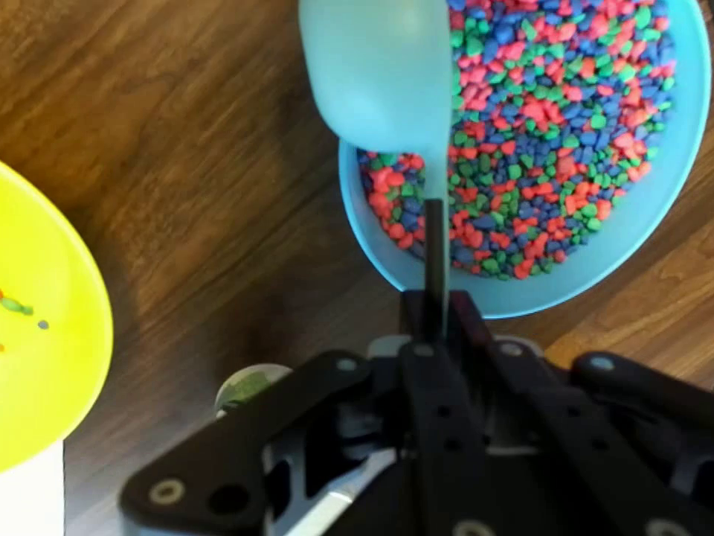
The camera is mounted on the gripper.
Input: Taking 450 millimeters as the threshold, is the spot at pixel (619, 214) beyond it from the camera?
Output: nope
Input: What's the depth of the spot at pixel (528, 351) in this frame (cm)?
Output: 13
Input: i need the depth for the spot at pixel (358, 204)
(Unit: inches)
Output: 10
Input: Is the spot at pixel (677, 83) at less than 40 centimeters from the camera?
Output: yep
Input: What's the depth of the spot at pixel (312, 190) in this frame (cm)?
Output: 30
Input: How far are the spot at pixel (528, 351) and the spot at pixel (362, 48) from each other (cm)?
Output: 8
